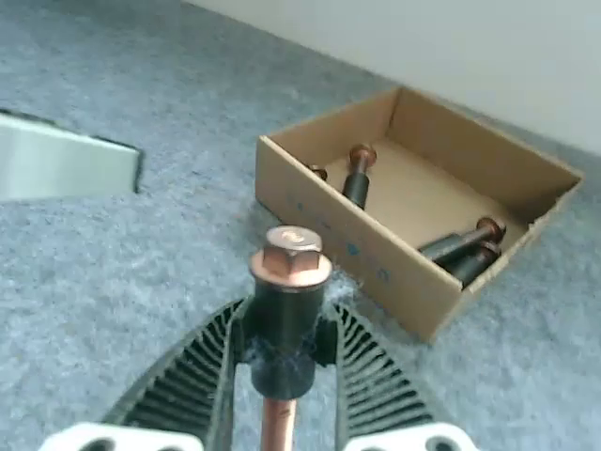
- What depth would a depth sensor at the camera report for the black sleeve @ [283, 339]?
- 10.9 cm
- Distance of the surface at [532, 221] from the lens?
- 31.3 cm
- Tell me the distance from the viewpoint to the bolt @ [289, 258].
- 10.0 cm
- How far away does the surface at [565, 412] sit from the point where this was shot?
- 21.2 cm
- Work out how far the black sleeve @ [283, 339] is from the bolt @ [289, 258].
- 2.3 cm
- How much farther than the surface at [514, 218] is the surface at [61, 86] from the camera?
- 6.5 cm
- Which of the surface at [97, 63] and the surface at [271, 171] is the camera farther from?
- the surface at [97, 63]
